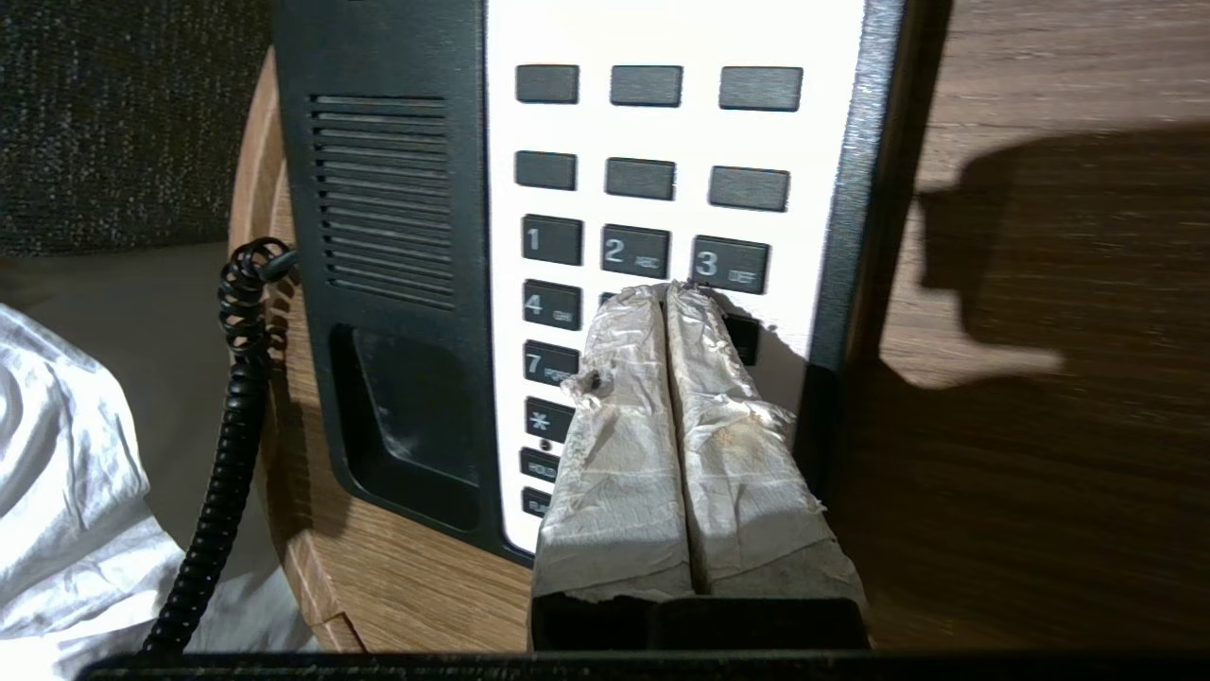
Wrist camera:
What is the length of the keys at its widest or tallest, whichever is longer? Measure in cm.
1.5
